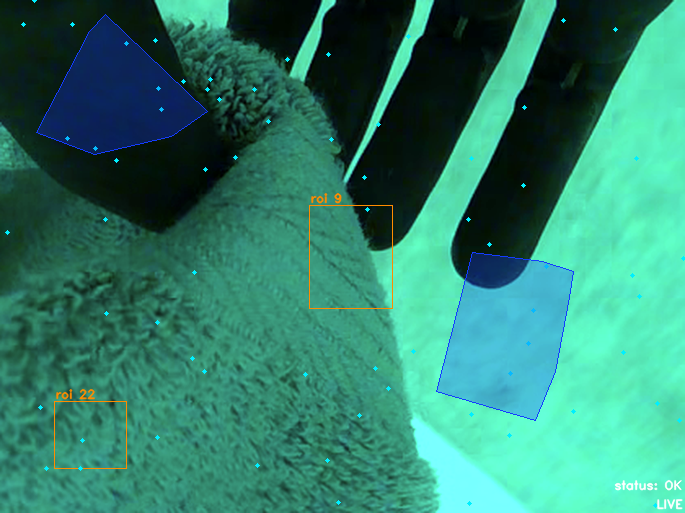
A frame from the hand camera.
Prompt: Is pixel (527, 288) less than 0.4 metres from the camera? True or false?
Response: False

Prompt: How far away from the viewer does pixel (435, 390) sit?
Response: Approximately 0.638 metres

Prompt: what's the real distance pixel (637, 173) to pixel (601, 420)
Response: Approximately 0.218 metres

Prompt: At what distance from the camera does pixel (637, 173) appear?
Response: Approximately 0.568 metres

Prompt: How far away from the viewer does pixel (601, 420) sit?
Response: Approximately 0.579 metres

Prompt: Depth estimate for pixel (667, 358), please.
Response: Approximately 0.559 metres

